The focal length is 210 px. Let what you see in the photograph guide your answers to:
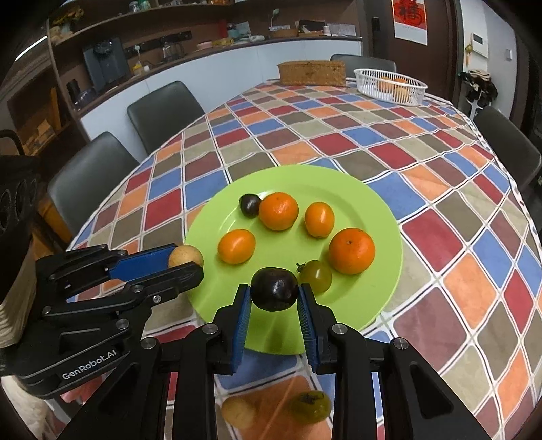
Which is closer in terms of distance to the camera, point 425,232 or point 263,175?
point 425,232

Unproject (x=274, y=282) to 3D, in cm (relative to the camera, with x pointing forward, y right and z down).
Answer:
(11.3, 0.0, 2.7)

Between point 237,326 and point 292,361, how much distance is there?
91 mm

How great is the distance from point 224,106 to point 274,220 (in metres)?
0.60

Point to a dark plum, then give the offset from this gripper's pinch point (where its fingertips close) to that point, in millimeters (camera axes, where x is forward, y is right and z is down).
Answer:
(275, 289), offset (-18, -1, -6)

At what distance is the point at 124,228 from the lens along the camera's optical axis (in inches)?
11.09

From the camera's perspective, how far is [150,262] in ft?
0.45

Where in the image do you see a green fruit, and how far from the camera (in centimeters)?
[317, 276], 15.9 centimeters

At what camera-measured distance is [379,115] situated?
0.40 meters

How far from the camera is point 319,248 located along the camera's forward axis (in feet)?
0.66

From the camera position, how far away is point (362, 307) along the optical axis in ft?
0.48

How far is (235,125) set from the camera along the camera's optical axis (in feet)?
1.49

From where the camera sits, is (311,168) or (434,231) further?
(311,168)

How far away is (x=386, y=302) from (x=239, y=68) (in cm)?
175.1

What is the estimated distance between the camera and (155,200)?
12.23 inches

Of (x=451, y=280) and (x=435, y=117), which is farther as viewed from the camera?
(x=435, y=117)

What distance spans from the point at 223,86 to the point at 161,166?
46.26 inches

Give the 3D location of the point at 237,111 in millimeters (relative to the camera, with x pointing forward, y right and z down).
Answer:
(530, -107, -357)

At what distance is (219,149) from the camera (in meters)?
0.38
